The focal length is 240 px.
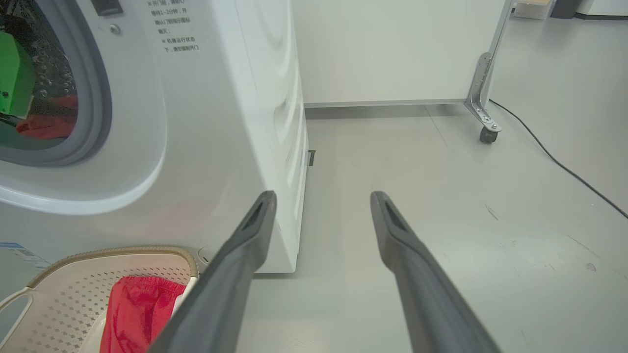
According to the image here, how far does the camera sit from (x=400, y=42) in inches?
27.41

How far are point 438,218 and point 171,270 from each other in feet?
1.756

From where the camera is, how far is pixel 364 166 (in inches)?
27.35

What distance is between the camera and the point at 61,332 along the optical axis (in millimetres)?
352

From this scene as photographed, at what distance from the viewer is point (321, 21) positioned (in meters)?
0.669

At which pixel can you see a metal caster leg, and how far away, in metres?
(486, 127), 0.712 metres

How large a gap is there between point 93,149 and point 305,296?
1.239 ft

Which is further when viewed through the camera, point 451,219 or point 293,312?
point 451,219

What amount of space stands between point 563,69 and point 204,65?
1661 mm

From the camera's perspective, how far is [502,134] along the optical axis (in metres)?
0.763

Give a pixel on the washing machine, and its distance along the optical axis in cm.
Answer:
(221,98), 21.0 cm

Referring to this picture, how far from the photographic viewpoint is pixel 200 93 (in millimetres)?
207

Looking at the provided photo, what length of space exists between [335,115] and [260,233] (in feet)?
2.920

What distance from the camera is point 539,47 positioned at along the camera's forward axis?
54.98 inches

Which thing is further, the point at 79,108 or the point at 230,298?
the point at 79,108

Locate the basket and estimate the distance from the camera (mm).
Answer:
[112, 252], 366 mm

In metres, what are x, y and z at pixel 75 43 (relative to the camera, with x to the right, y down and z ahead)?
(-0.200, -0.111, 0.192)

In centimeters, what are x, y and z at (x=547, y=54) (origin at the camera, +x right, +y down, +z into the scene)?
(133.1, -68.6, 130.5)

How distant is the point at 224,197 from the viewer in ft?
0.979

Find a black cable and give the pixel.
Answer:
[554,162]

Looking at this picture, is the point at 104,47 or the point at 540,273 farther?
the point at 540,273
